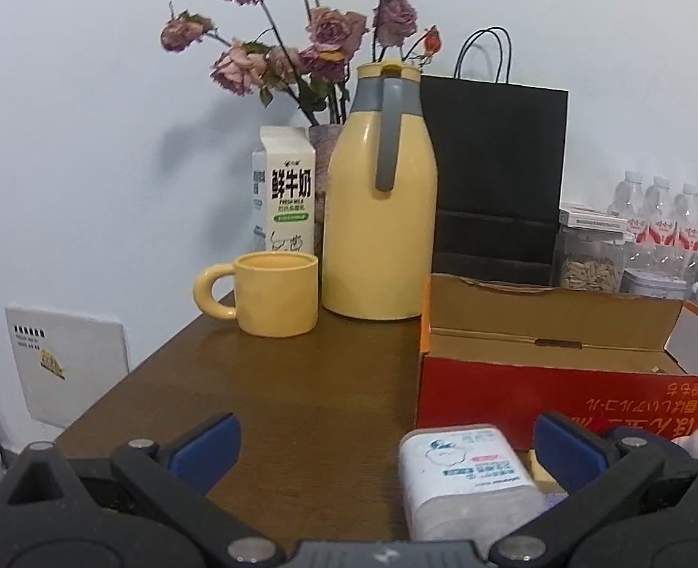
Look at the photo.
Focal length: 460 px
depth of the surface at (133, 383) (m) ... 0.375
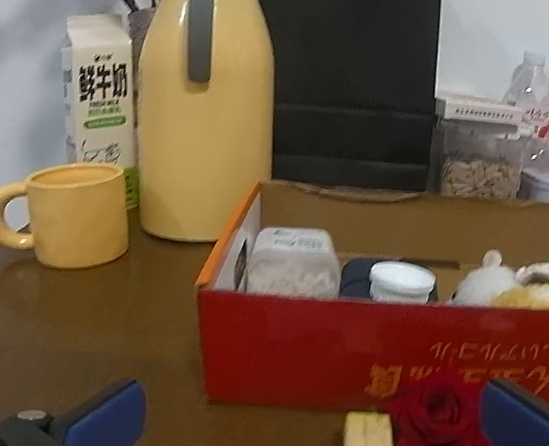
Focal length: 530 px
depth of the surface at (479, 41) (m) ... 0.678
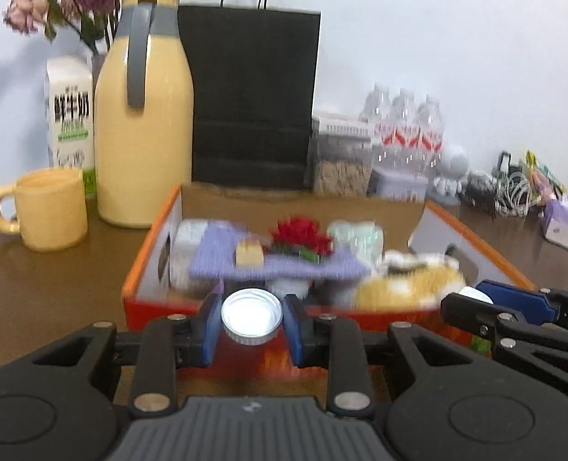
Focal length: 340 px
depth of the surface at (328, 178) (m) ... 0.579
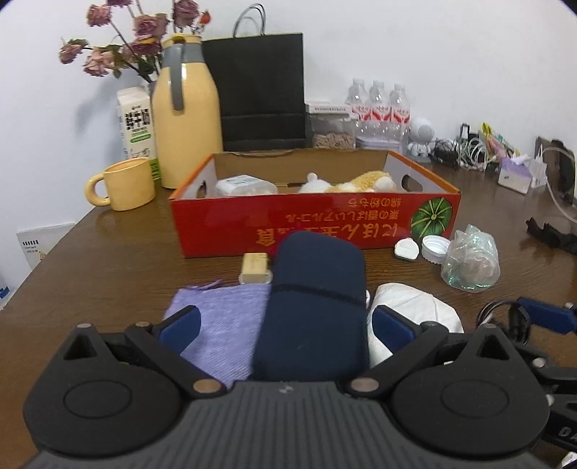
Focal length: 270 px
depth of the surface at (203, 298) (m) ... 0.219
